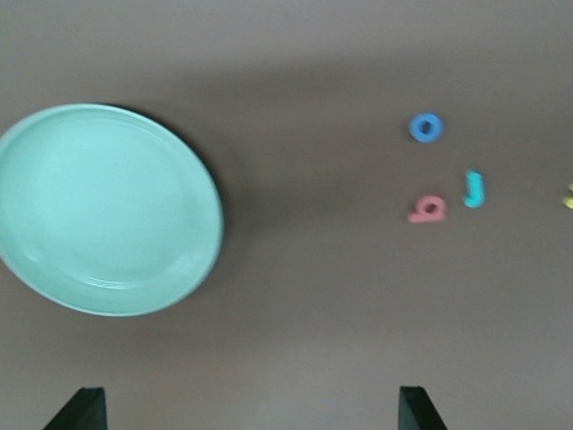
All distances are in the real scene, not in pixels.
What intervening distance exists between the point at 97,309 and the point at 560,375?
1.642 ft

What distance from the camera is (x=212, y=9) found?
37.8cm

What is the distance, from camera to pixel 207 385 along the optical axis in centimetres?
53.4

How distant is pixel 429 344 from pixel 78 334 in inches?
14.25

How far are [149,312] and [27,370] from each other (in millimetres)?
151

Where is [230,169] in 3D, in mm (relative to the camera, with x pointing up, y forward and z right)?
(40, 433, -49)

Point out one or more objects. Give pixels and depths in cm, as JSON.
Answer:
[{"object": "green plate", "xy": [100, 209], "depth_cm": 43.9}]

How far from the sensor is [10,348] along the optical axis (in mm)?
502

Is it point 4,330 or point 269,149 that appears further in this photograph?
point 4,330

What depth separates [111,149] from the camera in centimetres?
41.5

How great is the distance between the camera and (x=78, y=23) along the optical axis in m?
0.38

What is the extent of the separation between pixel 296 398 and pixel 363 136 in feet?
0.99

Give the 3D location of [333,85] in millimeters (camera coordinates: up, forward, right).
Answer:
(107, 407, 38)

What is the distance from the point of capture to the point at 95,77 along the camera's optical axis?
1.296 feet

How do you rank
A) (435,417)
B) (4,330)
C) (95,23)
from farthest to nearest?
(4,330), (95,23), (435,417)

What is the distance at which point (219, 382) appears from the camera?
20.97 inches

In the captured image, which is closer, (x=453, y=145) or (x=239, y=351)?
(x=453, y=145)

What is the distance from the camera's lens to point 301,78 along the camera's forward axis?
0.40 meters
